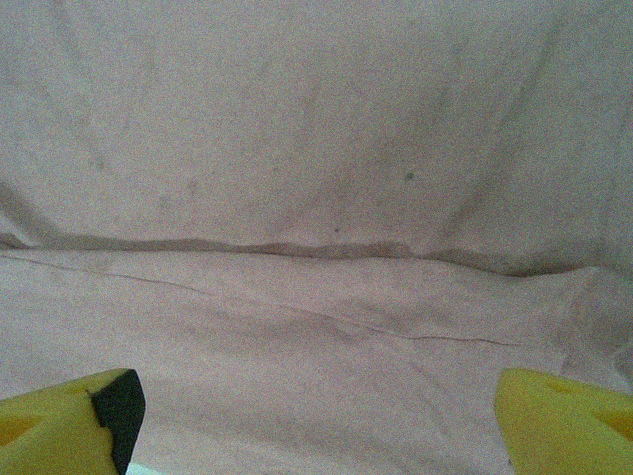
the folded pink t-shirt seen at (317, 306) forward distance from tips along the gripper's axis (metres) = 0.089
